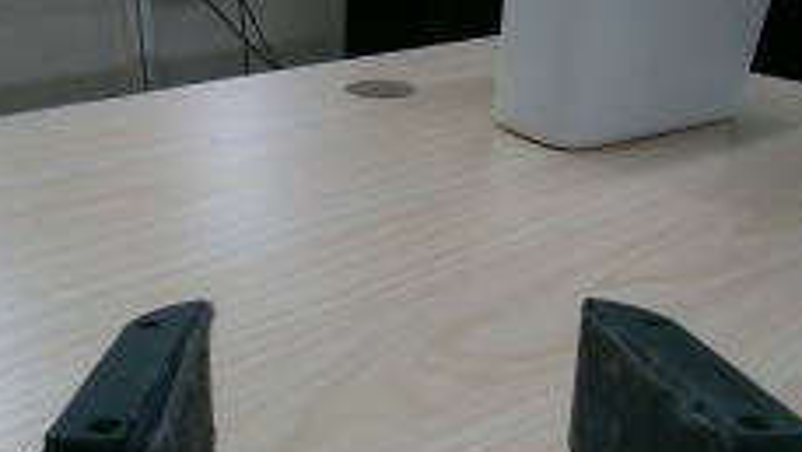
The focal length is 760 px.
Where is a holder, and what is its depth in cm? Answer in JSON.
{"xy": [642, 22], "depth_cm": 36.7}
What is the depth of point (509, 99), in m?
0.414
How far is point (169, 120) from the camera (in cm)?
44.0
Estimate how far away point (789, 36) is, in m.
0.844
